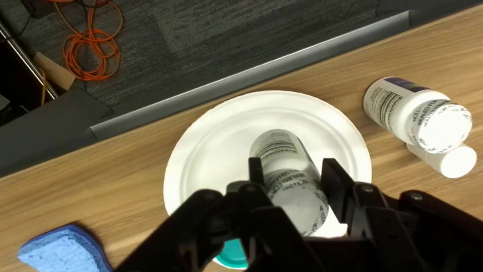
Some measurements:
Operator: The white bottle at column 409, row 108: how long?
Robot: 3.5 in
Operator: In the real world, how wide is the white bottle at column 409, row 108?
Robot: 1.7 in
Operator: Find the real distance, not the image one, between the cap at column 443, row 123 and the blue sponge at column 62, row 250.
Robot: 14.8 in
